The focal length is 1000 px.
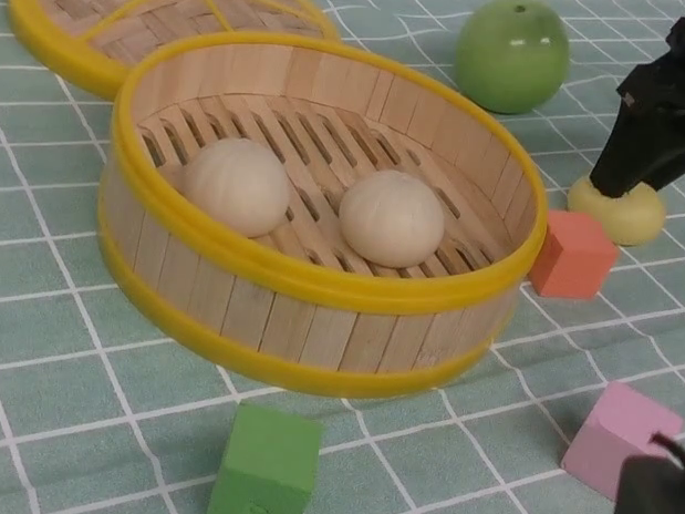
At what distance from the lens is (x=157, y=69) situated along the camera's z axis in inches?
20.09

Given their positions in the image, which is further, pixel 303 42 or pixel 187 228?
pixel 303 42

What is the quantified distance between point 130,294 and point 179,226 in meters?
0.058

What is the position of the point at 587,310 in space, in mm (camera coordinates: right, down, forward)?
(135, 30, 557)

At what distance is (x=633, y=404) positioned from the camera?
428mm

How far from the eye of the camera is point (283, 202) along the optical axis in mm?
474

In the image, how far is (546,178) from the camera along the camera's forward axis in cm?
66.0

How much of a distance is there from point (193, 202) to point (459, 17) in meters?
0.452

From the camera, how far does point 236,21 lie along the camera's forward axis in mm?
643

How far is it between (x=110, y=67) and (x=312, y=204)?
16.3 centimetres

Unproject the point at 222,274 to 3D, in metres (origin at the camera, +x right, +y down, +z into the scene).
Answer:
(-0.050, 0.007, 0.417)

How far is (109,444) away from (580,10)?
0.698 metres

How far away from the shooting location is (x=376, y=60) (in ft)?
1.902

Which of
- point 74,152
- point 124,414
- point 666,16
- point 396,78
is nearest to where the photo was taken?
point 124,414

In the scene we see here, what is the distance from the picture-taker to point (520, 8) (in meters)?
0.683

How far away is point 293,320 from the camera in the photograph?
0.421 metres

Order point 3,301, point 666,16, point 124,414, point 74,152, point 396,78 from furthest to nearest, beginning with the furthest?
1. point 666,16
2. point 396,78
3. point 74,152
4. point 3,301
5. point 124,414

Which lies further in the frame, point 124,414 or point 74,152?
point 74,152

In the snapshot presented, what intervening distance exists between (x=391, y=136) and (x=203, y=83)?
114mm

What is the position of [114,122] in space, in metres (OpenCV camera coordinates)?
(-0.105, -0.062, 0.460)

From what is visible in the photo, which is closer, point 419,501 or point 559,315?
point 419,501

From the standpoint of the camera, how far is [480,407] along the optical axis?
0.471 metres
